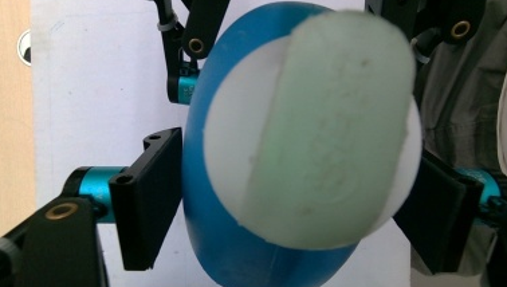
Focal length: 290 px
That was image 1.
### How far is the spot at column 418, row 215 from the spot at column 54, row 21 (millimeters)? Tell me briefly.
Roughly 475 mm in a straight line.

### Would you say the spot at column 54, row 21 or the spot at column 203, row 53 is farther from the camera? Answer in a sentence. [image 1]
The farther one is the spot at column 54, row 21.

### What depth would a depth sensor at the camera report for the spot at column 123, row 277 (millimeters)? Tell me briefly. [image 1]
Around 395 mm.

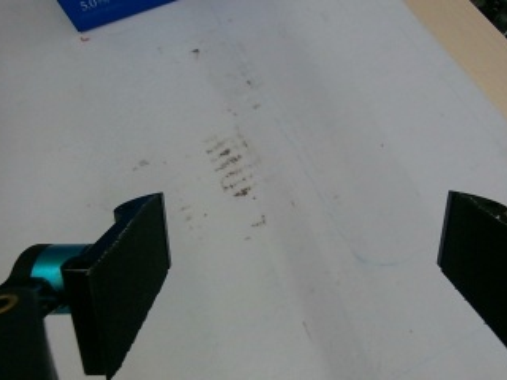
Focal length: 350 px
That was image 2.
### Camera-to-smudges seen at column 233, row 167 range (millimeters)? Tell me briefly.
About 332 mm.

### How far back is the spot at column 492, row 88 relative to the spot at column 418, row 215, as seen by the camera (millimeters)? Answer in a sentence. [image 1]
The gap is 274 mm.

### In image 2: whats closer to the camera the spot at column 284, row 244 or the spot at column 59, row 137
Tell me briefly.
Closer: the spot at column 284, row 244

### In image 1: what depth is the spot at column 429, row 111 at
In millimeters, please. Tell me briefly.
412 mm or so.

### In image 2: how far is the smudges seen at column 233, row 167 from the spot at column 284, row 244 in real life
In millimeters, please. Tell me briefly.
Somewhere around 89 mm.

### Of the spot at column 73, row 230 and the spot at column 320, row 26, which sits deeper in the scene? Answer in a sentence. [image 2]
The spot at column 320, row 26 lies farther out.

